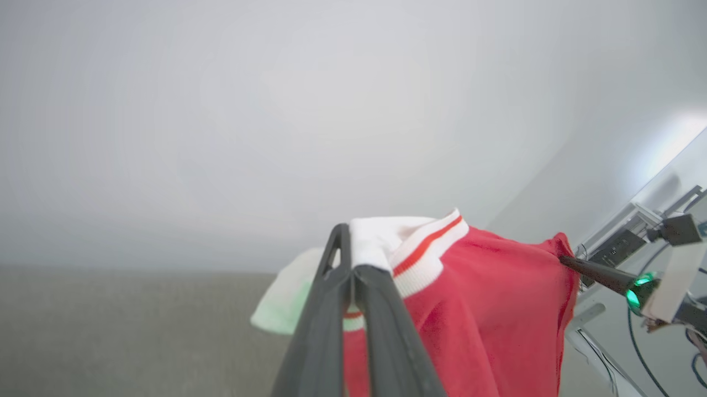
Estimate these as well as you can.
From the lens, the spot at pixel x=381, y=189 is about 18.0 in away.
From the lens, the spot at pixel x=246, y=359 is about 9.7 in away.
From the lens, the spot at pixel x=418, y=194 is about 18.9 in away.
From the lens, the spot at pixel x=401, y=189 is about 18.4 in away.
